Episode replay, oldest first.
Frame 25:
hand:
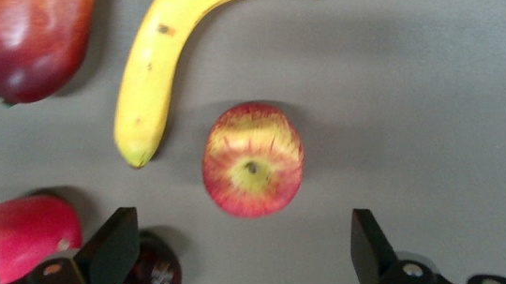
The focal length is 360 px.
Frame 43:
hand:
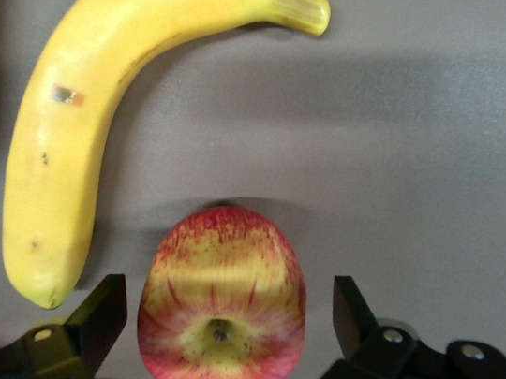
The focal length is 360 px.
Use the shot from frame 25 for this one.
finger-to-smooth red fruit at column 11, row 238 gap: 173 mm
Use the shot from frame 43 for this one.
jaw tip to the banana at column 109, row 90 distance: 103 mm
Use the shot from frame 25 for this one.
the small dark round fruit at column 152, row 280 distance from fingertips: 135 mm
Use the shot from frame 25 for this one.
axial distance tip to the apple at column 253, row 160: 66 mm
